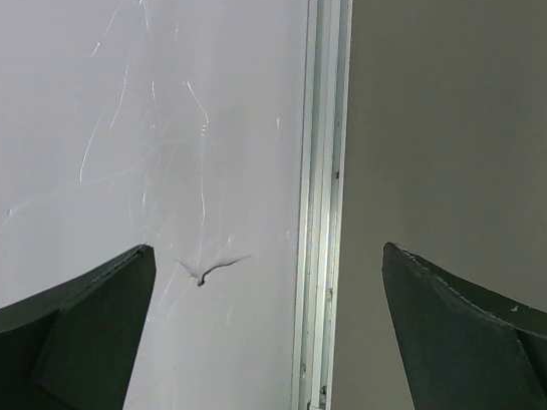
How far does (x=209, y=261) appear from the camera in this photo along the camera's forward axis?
13.41 inches

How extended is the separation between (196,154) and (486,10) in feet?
0.820

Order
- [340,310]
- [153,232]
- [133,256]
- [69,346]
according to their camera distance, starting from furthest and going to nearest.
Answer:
[340,310], [153,232], [133,256], [69,346]

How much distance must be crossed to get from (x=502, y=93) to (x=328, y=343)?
281 millimetres

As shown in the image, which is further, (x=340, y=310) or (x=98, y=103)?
(x=340, y=310)

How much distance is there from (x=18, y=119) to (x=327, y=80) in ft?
0.962

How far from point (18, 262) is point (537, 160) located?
1.143 feet

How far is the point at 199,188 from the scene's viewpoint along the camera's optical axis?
31.9 cm

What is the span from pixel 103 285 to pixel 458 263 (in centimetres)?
29.9

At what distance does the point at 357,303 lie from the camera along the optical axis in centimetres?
37.6

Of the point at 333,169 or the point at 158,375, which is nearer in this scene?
the point at 158,375

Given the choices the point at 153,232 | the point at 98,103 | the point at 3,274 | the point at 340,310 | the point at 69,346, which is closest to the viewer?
the point at 69,346

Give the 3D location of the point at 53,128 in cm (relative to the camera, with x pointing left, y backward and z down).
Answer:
(12.1, -21.2, -4.2)

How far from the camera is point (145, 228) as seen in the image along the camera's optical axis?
275 mm

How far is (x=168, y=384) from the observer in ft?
1.025

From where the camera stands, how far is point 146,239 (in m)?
0.277

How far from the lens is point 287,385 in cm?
47.9

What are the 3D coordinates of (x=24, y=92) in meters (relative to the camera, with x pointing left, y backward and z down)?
(0.129, -0.197, -0.058)

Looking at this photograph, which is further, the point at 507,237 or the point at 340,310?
the point at 340,310

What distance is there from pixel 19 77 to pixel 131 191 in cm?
9.4

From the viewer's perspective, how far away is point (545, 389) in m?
0.062

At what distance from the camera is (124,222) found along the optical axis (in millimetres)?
260

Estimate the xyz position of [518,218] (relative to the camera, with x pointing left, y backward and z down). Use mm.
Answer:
(-187, -301, 10)
